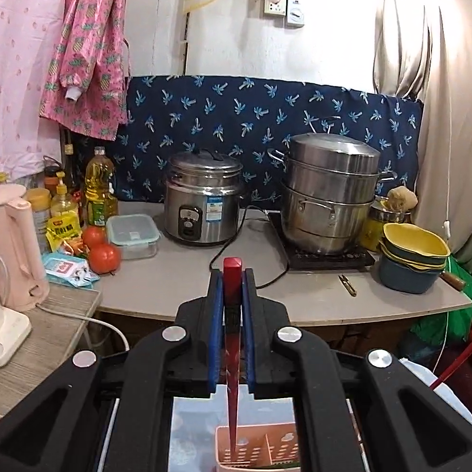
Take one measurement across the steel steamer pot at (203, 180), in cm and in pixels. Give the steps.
Actual size ≈ 22.7 cm
Edge pixels: (165, 193), (240, 199)
Size in pixels = √((240 − 165)² + (199 − 193)²) = 75 px
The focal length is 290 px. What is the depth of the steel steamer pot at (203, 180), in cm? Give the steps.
Distance = focal length × actual size / size in pixels = 290 × 22.7 / 75 = 87.8 cm
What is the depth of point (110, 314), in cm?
60.3
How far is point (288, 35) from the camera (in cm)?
103.6
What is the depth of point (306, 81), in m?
1.10
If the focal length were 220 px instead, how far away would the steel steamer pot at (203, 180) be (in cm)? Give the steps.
Distance = focal length × actual size / size in pixels = 220 × 22.7 / 75 = 66.6 cm
